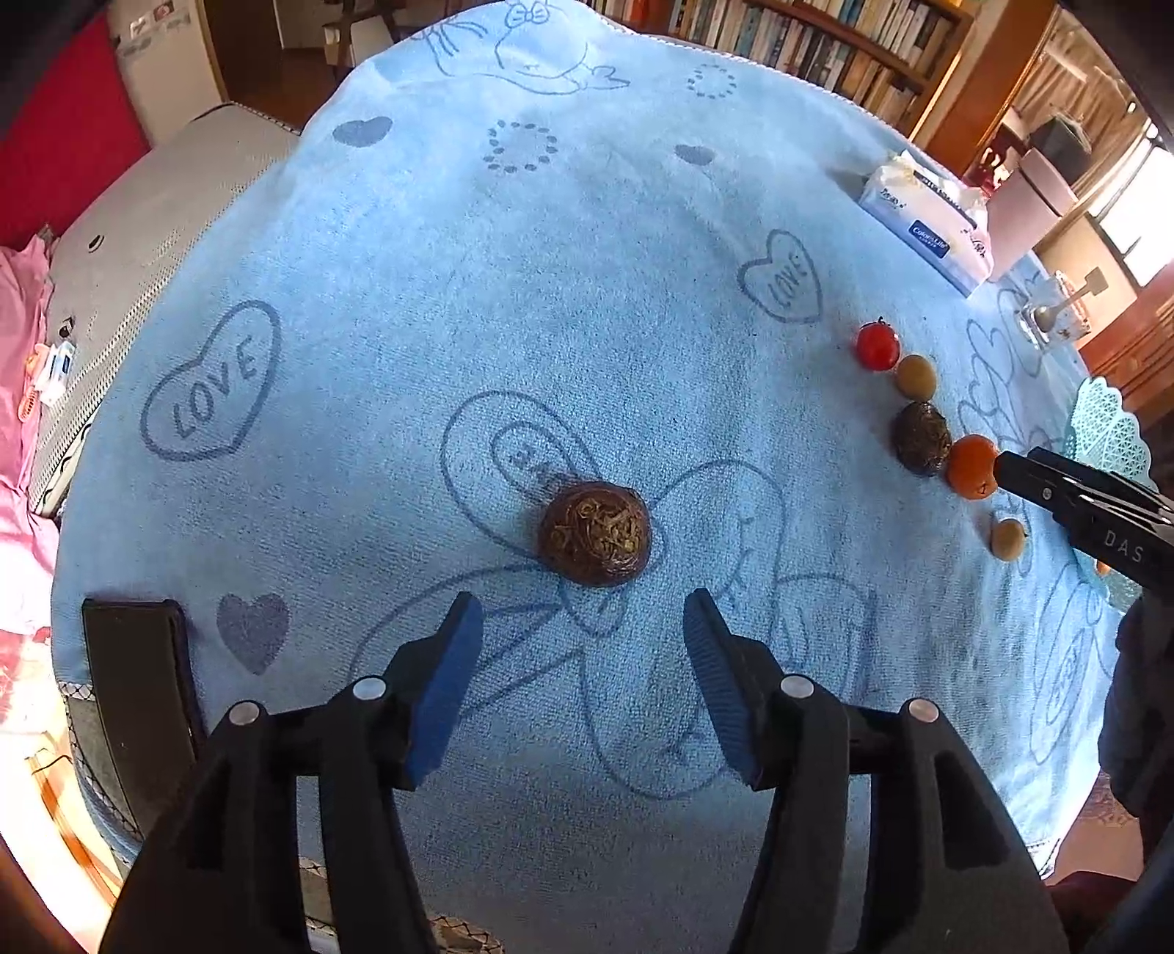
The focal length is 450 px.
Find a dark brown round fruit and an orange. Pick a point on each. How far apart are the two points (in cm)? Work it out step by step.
Dark brown round fruit: pixel (596, 528), depth: about 14.9 cm
Orange: pixel (968, 478), depth: about 18.5 cm
Offset across the image: about 21.2 cm
Depth offset = 18.5 - 14.9 = 3.6 cm
Distance = sqrt(offset across the image^2 + depth offset^2) = sqrt(21.2^2 + 3.6^2) = 21.5 cm
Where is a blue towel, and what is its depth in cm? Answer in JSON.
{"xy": [552, 246], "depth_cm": 20.7}
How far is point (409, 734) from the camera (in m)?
0.07
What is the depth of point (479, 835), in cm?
12.6
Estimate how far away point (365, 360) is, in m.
0.17
